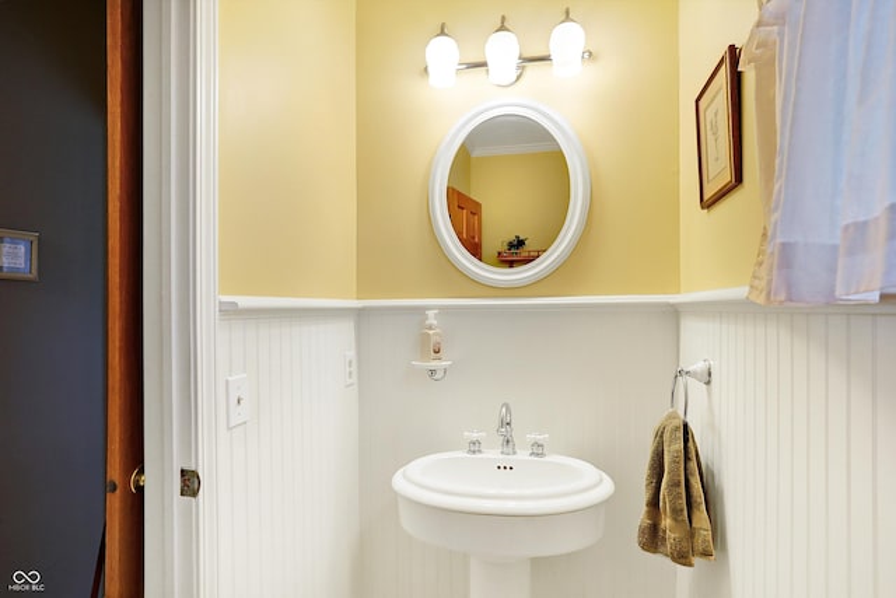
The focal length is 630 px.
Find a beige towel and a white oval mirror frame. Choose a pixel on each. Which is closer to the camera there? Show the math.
Beige towel: at (675, 496), depth: about 160.6 cm
White oval mirror frame: at (573, 207), depth: about 210.6 cm
Comparison: 160.6 < 210.6
Answer: beige towel
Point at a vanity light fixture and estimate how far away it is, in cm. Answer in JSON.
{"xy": [507, 55], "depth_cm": 208.8}
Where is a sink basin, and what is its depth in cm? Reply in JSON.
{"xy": [501, 504], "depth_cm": 169.8}
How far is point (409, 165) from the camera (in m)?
2.23
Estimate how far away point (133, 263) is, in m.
1.37
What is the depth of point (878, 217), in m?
0.77
